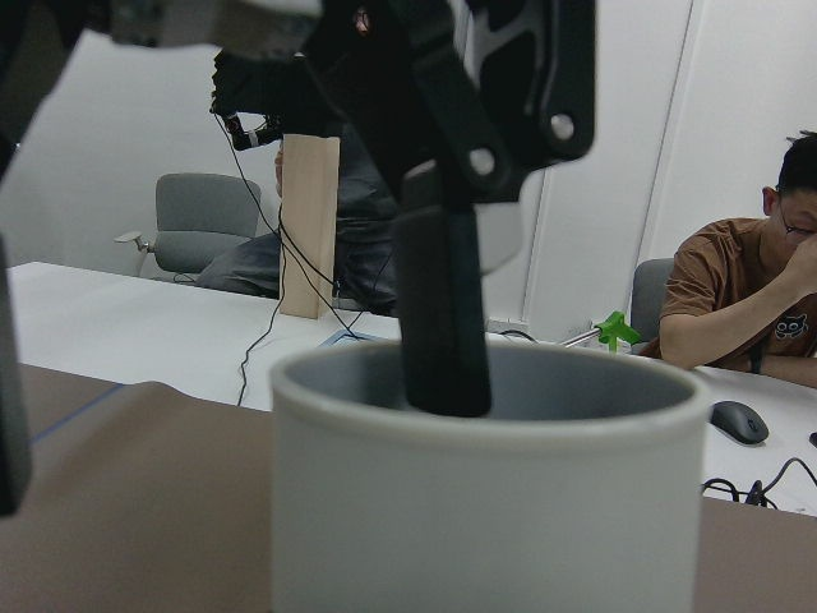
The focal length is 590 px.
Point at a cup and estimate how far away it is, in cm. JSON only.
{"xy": [554, 503], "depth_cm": 8.6}
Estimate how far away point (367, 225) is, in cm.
159.7
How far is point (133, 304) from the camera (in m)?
1.31
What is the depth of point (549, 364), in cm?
16.4
